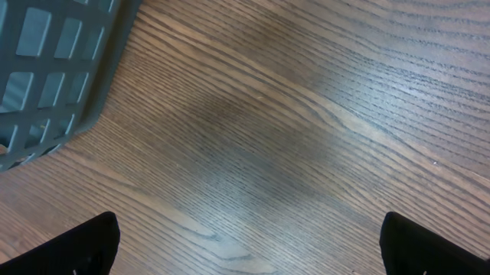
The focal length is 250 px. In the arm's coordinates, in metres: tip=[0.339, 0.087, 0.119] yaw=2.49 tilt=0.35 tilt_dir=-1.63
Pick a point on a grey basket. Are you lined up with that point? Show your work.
Grey basket: at (57, 66)
Where the gripper would land: (274, 153)
Error right in the image ≈ -0.130 m
Error up in the image ≈ 0.067 m
Image right, in the arm's axes = (cos(yaw), sin(yaw)) = (cos(2.49), sin(2.49)) = (-0.795, 0.606)
Image up, in the arm's axes = (-sin(yaw), cos(yaw)) = (-0.606, -0.795)
Move = error right × image right + error up × image up = -0.130 × (-0.795, 0.606) + 0.067 × (-0.606, -0.795) = (0.063, -0.132) m
New position = tip + move = (0.339, 0.087) + (0.063, -0.132) = (0.402, -0.045) m
Distance to move = √(0.063² + (-0.132)²) = 0.146 m
Lined up (within 0.02 m)? 0.146 ≥ 0.02, so no
